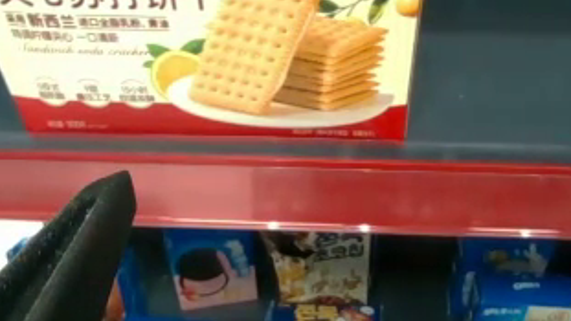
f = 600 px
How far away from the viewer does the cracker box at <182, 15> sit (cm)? Roughly 28.8 centimeters.
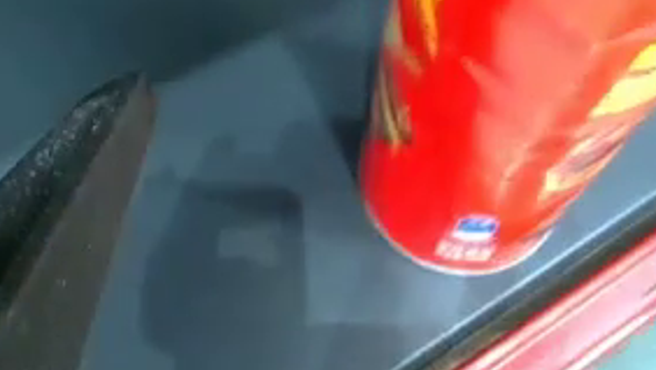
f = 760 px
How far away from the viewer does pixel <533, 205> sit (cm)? Roughly 19.7 centimeters.
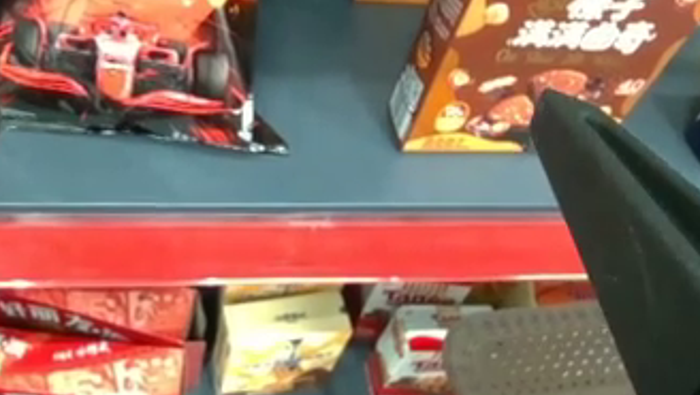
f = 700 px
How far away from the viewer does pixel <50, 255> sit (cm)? Roughly 36.5 centimeters.
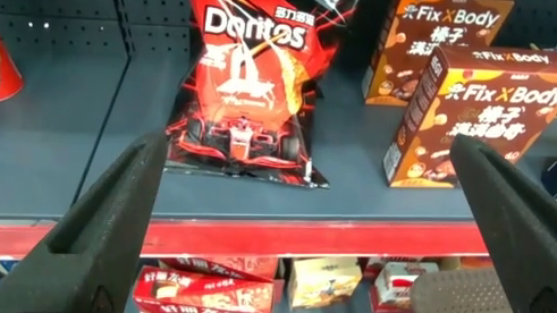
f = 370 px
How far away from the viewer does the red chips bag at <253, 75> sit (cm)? Roughly 36.1 centimeters.
